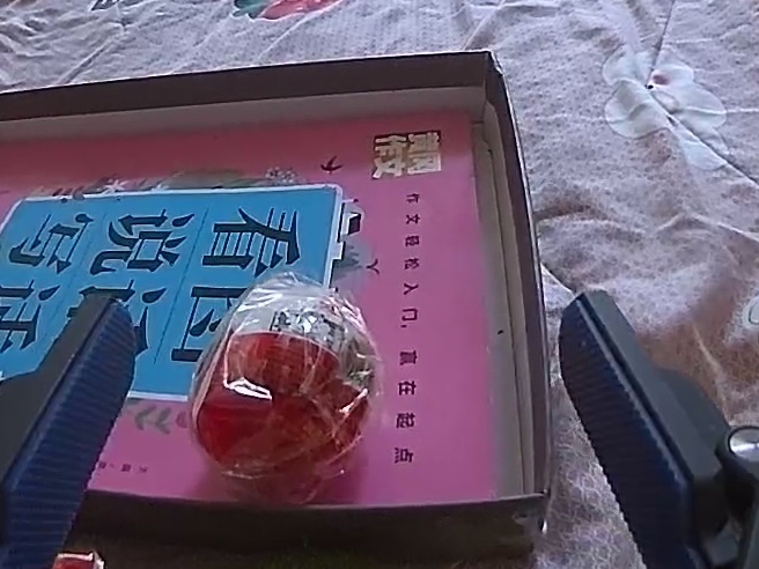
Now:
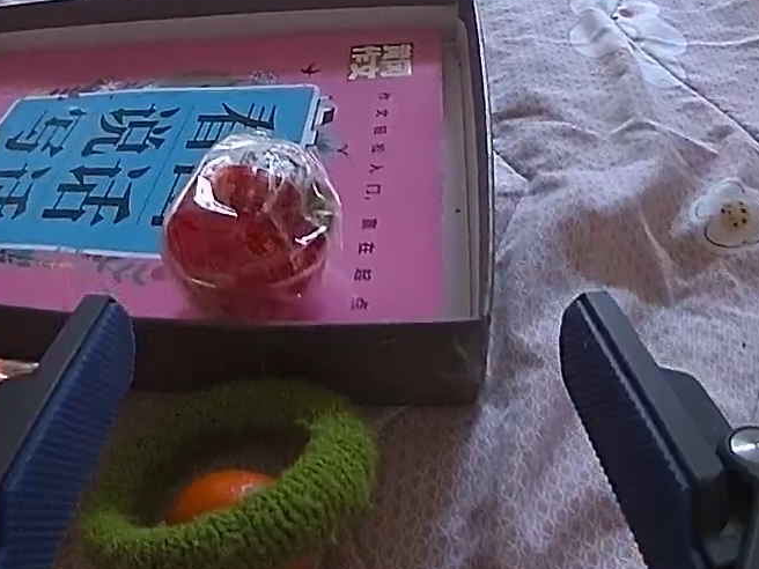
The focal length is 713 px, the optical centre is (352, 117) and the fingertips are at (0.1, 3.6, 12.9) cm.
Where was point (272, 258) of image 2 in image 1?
[312, 439]
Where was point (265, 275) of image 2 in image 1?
[305, 457]
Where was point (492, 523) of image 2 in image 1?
out of view
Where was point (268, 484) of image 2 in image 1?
out of view
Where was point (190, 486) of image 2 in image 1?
out of view
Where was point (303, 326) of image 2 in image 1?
[350, 508]
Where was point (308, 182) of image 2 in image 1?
[346, 344]
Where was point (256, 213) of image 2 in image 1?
[293, 394]
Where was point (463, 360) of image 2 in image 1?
[522, 527]
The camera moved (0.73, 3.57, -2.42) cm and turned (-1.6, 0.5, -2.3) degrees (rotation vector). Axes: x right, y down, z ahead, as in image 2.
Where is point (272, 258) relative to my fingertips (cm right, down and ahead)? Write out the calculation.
Same point in image 1: (312, 439)
Lens distortion: too large to triangulate
Estimated depth ≈ 18.7 cm
Right of the camera = (x - centre x) × depth / focal length = (272 - 352) × 18.7 / 713 = -2.1 cm
Down from the camera = (y - centre y) × depth / focal length = (258 - 117) × 18.7 / 713 = 3.7 cm
From the fingertips = (right, down, depth) - fingertips = (-2.1, 3.7, 18.7) - (0.1, 3.6, 12.9) = (-2.2, 0.1, 5.8) cm
Between the fingers? no
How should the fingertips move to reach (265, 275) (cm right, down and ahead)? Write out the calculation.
Same point in image 1: (305, 457)
Lens distortion: too large to triangulate
Estimated depth ≈ 18.5 cm
Right of the camera = (x - centre x) × depth / focal length = (265 - 352) × 18.5 / 713 = -2.3 cm
Down from the camera = (y - centre y) × depth / focal length = (275 - 117) × 18.5 / 713 = 4.1 cm
From the fingertips = (right, down, depth) - fingertips = (-2.3, 4.1, 18.5) - (0.1, 3.6, 12.9) = (-2.4, 0.5, 5.6) cm
Between the fingers? no
